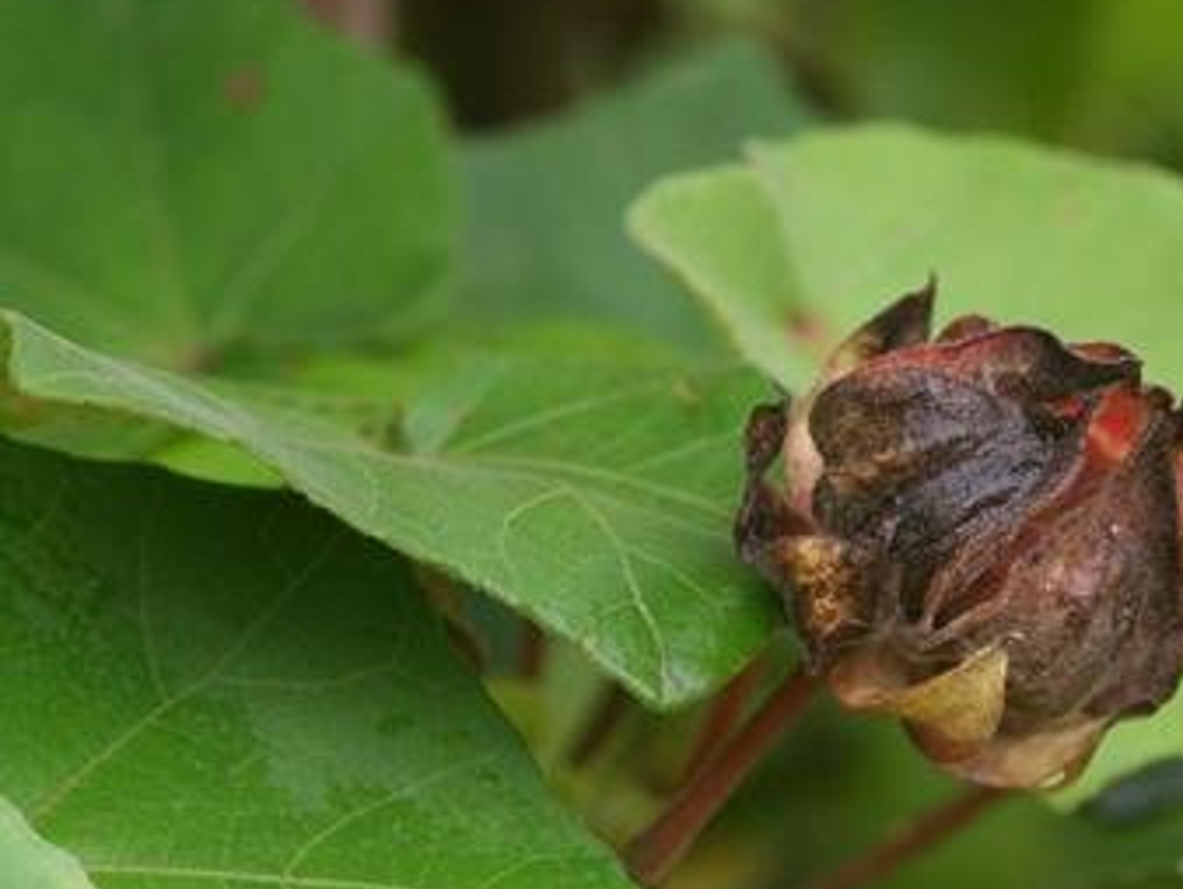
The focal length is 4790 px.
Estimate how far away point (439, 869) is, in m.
0.254
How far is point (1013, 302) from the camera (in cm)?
32.9
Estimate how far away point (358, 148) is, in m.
0.356
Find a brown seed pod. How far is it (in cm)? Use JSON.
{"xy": [981, 537], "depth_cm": 24.7}
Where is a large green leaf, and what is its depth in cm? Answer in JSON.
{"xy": [1083, 288], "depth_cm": 33.0}
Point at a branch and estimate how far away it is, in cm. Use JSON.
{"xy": [715, 782], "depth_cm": 27.1}
